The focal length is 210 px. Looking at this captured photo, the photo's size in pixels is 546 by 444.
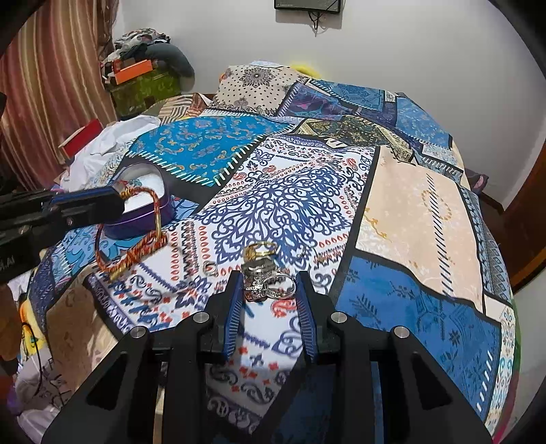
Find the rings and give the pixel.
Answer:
[270, 283]

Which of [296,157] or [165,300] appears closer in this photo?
[165,300]

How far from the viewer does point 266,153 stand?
0.28 m

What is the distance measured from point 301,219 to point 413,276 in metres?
0.10

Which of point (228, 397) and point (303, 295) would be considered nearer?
point (228, 397)

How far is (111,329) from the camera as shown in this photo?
9.3cm

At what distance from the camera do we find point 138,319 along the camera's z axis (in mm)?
102

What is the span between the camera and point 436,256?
5.98 inches

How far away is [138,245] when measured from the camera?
14.9 centimetres

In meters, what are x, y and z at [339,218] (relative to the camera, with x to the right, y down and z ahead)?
(0.060, -0.006, 0.167)

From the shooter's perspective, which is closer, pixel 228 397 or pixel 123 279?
pixel 228 397

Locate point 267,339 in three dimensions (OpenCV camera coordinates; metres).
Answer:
(0.001, 0.060, 0.100)

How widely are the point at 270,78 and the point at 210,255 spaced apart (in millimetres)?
588

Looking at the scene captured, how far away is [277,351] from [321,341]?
3.5 cm

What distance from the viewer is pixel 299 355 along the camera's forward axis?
91 millimetres

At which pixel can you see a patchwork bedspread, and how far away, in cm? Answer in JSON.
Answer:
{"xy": [410, 205], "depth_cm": 19.8}

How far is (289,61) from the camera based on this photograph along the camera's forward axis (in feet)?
3.56

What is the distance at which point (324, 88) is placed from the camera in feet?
1.83

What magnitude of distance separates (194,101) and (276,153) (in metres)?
0.87
